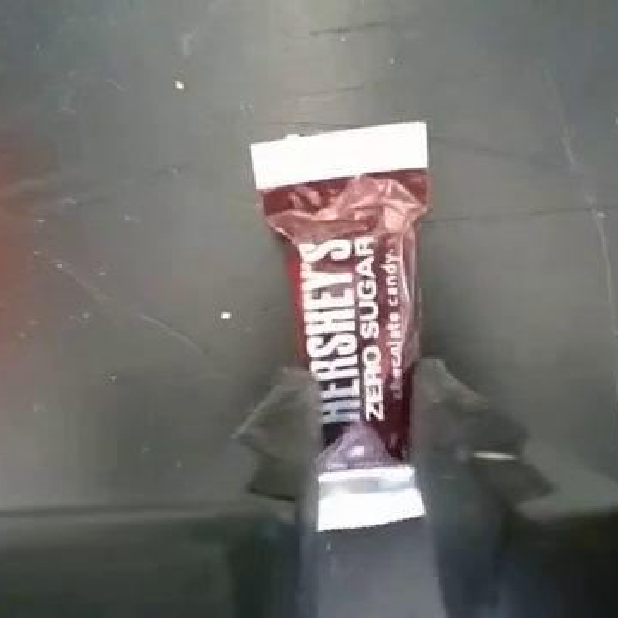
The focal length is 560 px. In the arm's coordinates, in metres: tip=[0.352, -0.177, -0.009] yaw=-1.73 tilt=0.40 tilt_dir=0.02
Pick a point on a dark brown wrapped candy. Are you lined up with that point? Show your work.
Dark brown wrapped candy: pixel (352, 299)
Going straight down, the gripper lands at: (360, 400)
Offset right in the picture ~ -0.002 m
Offset up in the picture ~ 0.019 m
Picture right, in the arm's axes = (cos(yaw), sin(yaw)) = (cos(-1.73), sin(-1.73)) = (-0.159, -0.987)
Picture up, in the arm's axes = (-sin(yaw), cos(yaw)) = (0.987, -0.159)
Move = offset right * picture right + offset up * picture up = -0.002 * (-0.159, -0.987) + 0.019 * (0.987, -0.159) = (0.019, -0.001) m
New position = tip + move = (0.352, -0.177) + (0.019, -0.001) = (0.371, -0.178) m
Length of the move = sqrt(0.019**2 + (-0.001)**2) = 0.019 m
Lined up (within 0.02 m)? 0.019 < 0.02, so yes
